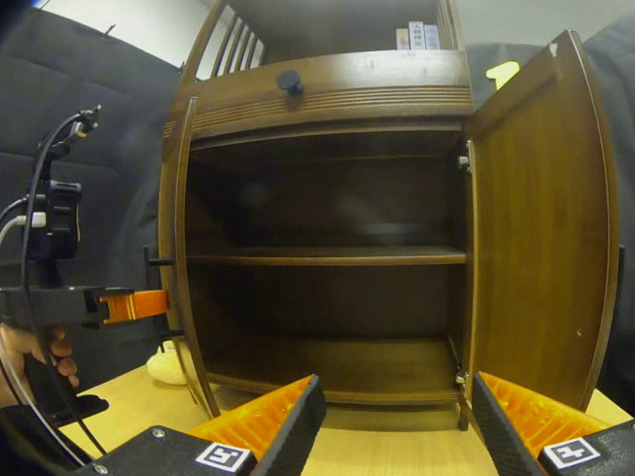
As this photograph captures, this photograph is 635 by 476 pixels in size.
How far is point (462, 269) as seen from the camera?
0.479 m

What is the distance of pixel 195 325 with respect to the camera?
60.7 centimetres

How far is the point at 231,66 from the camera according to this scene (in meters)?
0.689

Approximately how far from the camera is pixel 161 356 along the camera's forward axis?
65.7 centimetres

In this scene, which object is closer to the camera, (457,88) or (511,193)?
(511,193)

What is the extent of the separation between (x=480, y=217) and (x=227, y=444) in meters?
0.410

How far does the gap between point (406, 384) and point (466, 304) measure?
0.712ft

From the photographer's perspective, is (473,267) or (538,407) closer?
(538,407)

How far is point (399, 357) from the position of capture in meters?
0.630

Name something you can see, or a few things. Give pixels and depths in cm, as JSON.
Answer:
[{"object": "small dark knob", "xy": [288, 82], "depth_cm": 41.7}]

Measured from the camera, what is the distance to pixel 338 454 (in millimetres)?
411

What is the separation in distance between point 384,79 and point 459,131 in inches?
5.89

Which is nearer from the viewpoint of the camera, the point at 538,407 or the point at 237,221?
the point at 538,407

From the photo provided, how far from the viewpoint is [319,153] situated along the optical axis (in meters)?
0.600

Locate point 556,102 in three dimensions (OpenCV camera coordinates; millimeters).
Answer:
(176, -123, 166)

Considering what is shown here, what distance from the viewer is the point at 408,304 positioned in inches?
29.21

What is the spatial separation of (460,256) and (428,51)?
0.381 metres

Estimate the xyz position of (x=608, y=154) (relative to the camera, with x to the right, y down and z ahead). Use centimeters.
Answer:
(17.3, -6.1, 12.2)
